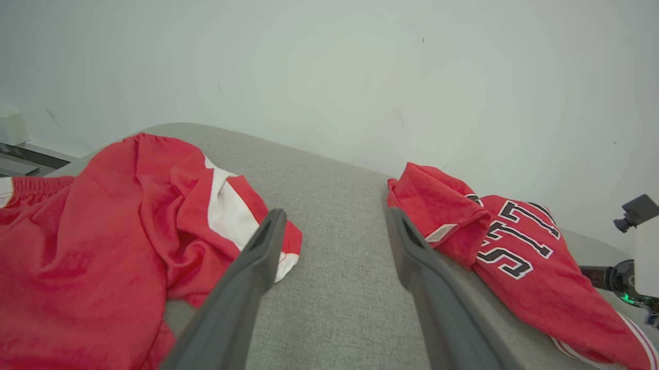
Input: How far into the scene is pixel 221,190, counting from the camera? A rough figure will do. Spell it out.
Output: twenty-two centimetres
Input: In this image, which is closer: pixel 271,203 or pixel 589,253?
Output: pixel 271,203
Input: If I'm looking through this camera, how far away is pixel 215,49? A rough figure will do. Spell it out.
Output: fifty-four centimetres
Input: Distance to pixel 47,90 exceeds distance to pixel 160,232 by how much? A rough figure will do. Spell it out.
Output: forty-two centimetres
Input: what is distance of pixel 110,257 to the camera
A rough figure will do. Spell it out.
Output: fifteen centimetres
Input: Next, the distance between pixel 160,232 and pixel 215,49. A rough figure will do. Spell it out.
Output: fifty centimetres
